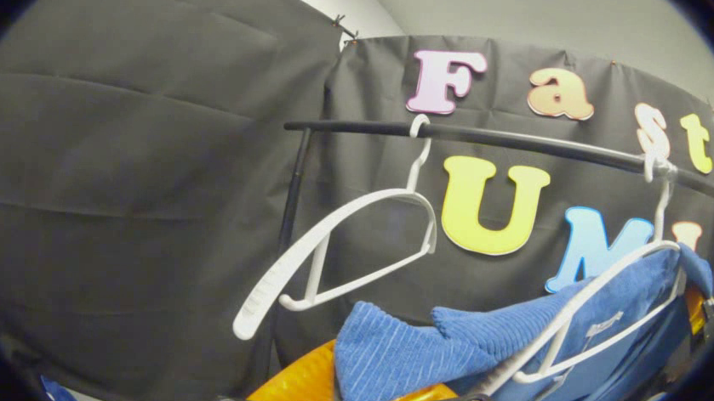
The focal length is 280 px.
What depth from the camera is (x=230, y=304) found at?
803 millimetres

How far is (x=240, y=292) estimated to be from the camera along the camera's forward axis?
83.0cm

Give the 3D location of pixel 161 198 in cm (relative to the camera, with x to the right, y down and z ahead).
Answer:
(-55.2, -0.7, 62.2)

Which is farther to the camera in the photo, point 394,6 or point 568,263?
point 394,6

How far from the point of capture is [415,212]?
31.73 inches

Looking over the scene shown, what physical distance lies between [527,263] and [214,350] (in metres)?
1.097

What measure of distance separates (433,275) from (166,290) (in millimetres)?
824

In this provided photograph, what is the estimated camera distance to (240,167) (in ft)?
2.667

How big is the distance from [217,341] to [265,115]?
0.940 m

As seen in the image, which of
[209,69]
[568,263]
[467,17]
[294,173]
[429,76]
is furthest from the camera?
[467,17]

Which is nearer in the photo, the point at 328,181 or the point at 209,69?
the point at 209,69

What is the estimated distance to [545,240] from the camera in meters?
0.643

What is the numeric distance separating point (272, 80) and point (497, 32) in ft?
7.471

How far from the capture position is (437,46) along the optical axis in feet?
3.004

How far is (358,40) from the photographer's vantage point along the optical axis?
1084 millimetres

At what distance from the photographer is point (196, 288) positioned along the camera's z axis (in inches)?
28.12

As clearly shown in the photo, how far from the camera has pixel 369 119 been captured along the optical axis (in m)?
0.959

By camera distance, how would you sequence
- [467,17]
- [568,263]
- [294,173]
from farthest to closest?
[467,17] > [568,263] > [294,173]

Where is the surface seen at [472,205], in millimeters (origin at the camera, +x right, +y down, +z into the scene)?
(346, 16, 758)

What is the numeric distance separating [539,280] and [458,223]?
32.6cm

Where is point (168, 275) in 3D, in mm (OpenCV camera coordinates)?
(-571, 261, 647)

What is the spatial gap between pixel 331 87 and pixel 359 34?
472 mm
